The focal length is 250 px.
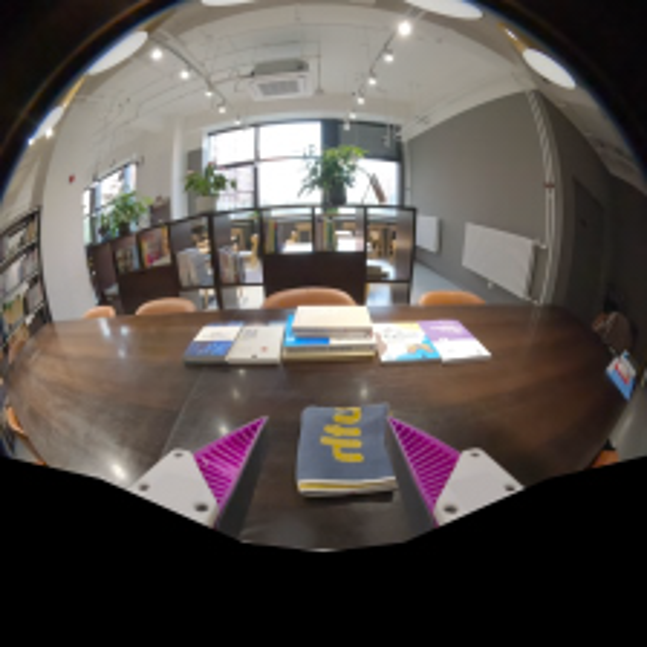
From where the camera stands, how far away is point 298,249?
70.47 inches

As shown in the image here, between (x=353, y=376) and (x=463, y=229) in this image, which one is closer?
(x=353, y=376)

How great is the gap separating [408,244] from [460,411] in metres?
1.595

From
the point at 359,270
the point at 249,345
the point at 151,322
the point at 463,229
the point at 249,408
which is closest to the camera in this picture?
the point at 249,408

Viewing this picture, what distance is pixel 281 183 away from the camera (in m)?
5.370

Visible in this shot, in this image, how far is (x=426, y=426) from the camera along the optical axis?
0.472 meters

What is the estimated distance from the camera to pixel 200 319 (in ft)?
3.202

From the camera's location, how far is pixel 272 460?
40.9 centimetres

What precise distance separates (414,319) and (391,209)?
1085mm

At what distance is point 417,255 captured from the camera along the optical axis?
17.648 feet

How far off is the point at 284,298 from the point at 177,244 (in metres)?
1.319

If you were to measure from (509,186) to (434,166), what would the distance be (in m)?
2.223

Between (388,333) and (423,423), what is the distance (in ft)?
1.258

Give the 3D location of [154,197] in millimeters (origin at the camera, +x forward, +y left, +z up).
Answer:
(4501, 4115, 3030)

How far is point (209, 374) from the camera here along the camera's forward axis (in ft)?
2.107

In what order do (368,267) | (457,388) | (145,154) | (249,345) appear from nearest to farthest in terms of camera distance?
(457,388), (249,345), (368,267), (145,154)

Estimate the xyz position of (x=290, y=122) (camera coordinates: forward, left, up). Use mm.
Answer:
(4590, 810, 4800)

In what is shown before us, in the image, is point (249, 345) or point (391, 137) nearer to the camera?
point (249, 345)

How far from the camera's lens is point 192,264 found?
5.850 ft

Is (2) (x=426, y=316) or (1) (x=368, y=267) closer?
(2) (x=426, y=316)

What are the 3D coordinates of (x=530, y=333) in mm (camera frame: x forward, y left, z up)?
(805, -880, -47)

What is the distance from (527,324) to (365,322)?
829 mm

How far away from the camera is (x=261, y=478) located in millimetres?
372
